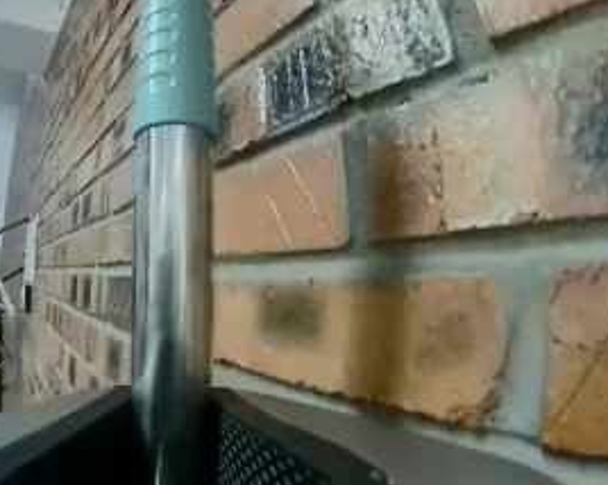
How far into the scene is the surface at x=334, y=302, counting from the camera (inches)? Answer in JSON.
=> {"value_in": 5.9}
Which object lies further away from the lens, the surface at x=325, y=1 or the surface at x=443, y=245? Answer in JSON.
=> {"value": "surface at x=325, y=1"}
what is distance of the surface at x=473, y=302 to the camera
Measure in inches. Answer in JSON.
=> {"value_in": 4.6}
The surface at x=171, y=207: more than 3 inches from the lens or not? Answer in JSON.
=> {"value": true}
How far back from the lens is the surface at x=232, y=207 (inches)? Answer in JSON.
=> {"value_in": 7.8}
